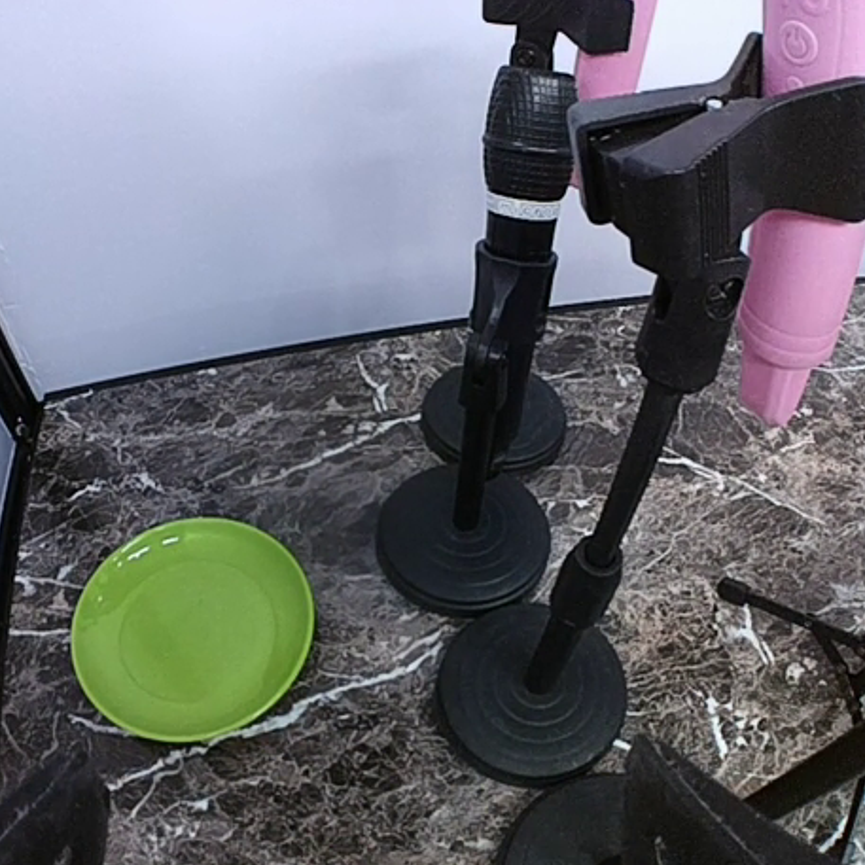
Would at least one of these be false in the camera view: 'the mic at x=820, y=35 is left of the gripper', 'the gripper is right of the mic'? yes
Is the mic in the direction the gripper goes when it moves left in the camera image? no
